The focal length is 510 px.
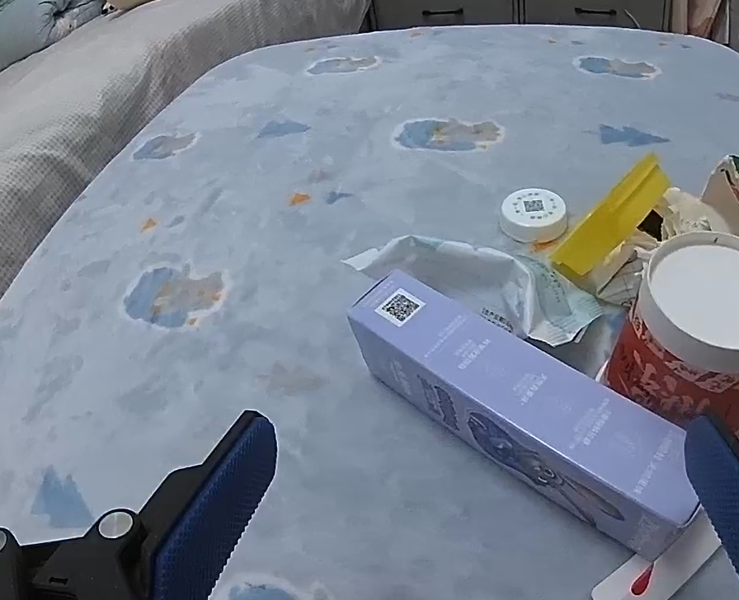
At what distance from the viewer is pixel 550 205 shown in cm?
27.6

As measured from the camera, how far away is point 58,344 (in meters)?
0.308

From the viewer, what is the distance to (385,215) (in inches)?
12.54

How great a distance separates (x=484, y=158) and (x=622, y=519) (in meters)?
0.267

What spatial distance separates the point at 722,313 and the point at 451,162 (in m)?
0.247

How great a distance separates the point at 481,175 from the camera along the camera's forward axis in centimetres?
32.9

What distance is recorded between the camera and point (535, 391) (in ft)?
0.531

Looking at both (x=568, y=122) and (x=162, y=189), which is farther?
(x=162, y=189)

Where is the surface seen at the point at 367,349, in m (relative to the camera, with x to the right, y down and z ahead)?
(-0.001, 0.021, 0.218)

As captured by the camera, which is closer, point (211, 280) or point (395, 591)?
point (395, 591)

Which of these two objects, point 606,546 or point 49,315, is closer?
point 606,546

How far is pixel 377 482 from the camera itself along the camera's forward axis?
7.87 inches

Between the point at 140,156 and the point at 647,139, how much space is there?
1.569 ft

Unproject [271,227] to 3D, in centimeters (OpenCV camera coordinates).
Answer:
(-6.7, -4.8, 33.7)

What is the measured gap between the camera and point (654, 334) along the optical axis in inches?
5.42

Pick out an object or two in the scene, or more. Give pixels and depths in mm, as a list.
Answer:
- blue blanket-covered table (396, 156): 367 mm
- crumpled wrapper (478, 279): 209 mm
- purple box (520, 411): 159 mm
- small white strip (651, 584): 132 mm
- white round cap (534, 215): 273 mm
- yellow lid (610, 217): 202 mm

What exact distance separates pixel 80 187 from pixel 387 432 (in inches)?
20.20

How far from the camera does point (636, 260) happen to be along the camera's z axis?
0.674 feet
